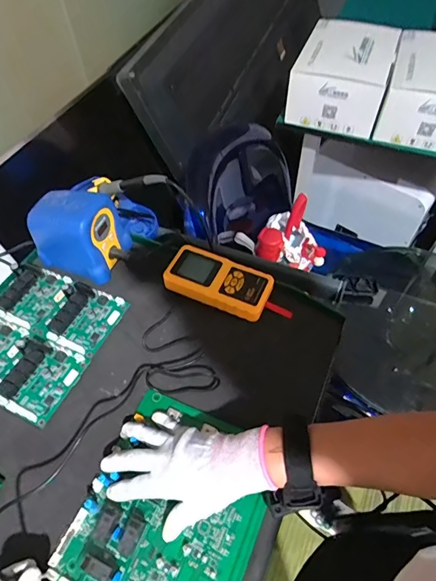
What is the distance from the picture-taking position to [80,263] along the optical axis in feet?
1.806

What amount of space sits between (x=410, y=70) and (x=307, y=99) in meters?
0.217

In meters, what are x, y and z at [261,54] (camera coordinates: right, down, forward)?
(0.145, -0.794, 1.347)

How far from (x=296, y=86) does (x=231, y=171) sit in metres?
0.311

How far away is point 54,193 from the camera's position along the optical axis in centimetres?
56.0

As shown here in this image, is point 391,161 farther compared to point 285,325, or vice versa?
point 391,161

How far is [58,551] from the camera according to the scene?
38.7cm

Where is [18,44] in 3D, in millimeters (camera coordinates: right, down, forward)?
(-526, -648, 1056)

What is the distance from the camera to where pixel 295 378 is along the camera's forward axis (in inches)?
22.03

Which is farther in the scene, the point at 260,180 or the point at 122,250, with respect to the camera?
the point at 260,180

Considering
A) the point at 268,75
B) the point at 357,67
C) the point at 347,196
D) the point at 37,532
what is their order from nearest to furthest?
the point at 37,532
the point at 357,67
the point at 347,196
the point at 268,75

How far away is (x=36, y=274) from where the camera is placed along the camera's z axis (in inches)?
22.87

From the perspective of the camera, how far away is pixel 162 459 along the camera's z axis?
384mm

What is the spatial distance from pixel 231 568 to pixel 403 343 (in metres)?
0.737

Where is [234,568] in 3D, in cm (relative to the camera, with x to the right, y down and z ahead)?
(1.6, 26.1, 37.5)

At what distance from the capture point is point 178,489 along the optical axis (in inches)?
14.35

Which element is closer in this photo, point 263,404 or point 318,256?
point 263,404

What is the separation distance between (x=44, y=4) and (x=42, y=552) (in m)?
1.153

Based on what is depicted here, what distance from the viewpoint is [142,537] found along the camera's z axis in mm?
391

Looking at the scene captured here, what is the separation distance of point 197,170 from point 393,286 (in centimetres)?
68.3

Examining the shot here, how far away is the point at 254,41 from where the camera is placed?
134.2cm

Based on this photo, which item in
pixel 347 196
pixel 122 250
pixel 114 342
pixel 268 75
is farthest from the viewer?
pixel 268 75

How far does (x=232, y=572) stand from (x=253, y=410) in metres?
0.222
